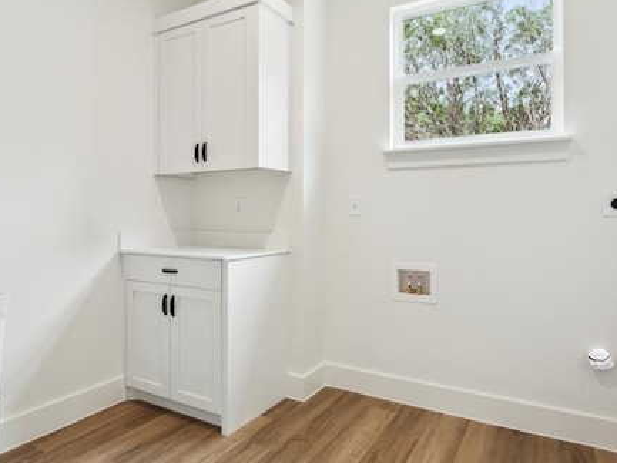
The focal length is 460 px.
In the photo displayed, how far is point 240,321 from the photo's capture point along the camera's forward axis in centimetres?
237

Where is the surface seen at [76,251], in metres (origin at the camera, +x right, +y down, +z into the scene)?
(-1.23, 0.11, 2.33)

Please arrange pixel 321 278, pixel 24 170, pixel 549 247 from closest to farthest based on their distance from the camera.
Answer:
pixel 24 170
pixel 549 247
pixel 321 278

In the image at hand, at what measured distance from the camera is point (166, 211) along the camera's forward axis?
2.93m

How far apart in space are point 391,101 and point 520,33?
2.41 ft

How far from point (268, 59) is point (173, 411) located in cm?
204

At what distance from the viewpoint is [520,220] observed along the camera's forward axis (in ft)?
8.17

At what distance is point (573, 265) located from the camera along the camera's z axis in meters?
2.39

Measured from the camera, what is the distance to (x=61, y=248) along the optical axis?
2.25 metres

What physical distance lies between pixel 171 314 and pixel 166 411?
56 cm

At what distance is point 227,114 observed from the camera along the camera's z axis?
103 inches

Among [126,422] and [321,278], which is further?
[321,278]

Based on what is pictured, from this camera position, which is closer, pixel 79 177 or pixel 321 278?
pixel 79 177

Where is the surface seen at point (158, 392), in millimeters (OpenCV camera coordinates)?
(-829, 885, 2508)

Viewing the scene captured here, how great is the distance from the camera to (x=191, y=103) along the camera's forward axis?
8.88 feet

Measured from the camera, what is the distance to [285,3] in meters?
2.70

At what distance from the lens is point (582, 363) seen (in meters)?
2.39

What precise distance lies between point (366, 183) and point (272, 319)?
3.29ft

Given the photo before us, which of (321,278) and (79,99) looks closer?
(79,99)

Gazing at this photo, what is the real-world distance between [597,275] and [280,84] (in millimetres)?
1891

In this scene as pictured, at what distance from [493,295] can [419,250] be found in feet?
1.45

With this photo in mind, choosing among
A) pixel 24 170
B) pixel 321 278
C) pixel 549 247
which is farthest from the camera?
pixel 321 278

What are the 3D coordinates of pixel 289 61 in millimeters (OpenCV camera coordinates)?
(-118, -1033, 2758)
